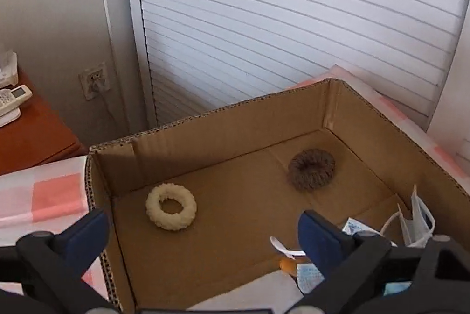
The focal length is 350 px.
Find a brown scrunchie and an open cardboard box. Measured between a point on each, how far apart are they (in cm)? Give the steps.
Brown scrunchie: pixel (311, 169), depth ≈ 30.6 cm
Open cardboard box: pixel (361, 110), depth ≈ 30.9 cm
Gap across the image ≈ 7.6 cm
Depth gap = 30.9 - 30.6 = 0.3 cm
Distance = sqrt(gap across the image^2 + depth gap^2) = sqrt(7.6^2 + 0.3^2) = 7.6 cm
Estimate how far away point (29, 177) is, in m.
0.350
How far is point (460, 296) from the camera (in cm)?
5.3
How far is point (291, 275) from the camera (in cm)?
22.8
